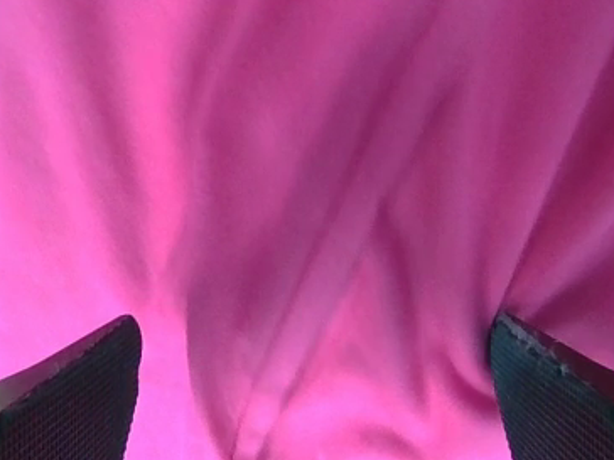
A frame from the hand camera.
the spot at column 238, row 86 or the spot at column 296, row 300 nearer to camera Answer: The spot at column 238, row 86
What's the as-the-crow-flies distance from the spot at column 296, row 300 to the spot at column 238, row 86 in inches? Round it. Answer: ~2 in
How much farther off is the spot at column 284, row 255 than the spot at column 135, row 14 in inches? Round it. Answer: ~1 in
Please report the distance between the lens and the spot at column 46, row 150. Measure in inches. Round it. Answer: ~6 in
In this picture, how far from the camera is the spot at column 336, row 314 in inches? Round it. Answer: ~6 in
